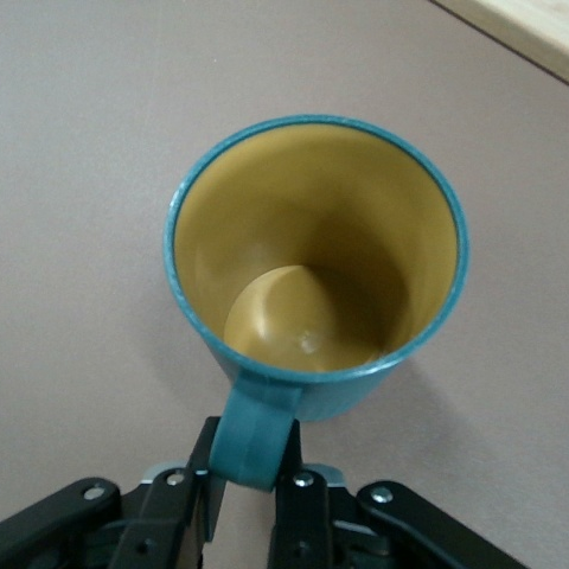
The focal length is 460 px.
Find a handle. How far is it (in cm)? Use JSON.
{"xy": [261, 406], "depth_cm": 11.7}
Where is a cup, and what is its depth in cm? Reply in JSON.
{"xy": [317, 240], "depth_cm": 19.5}
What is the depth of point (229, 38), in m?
0.309
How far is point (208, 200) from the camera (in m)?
0.143
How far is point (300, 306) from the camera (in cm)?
21.4
